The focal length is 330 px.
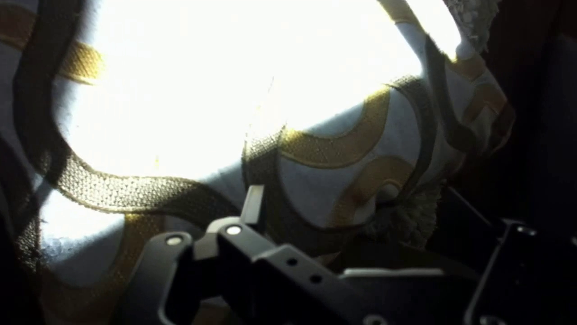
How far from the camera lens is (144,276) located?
3.60 inches

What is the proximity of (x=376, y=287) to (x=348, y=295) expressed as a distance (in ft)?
0.058

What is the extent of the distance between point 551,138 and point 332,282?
0.594 metres

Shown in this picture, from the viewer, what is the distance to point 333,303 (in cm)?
7.4

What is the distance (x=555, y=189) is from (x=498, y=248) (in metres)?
0.539

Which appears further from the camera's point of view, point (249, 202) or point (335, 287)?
point (249, 202)

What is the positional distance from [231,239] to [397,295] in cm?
5.4

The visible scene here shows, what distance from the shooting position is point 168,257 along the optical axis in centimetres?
9.9

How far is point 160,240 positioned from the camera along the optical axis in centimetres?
10.7

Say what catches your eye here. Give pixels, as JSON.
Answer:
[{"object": "patterned pillow", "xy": [270, 140]}]

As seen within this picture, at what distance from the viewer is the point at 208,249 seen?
4.42 inches

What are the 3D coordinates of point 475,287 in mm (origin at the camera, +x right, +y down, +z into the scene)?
(45, 30, 81)

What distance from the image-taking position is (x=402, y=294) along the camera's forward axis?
0.088 meters

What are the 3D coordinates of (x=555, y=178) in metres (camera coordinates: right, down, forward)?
(0.407, 0.023, 0.512)

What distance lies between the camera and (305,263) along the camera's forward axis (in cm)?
9.1

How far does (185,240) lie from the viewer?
0.108 metres
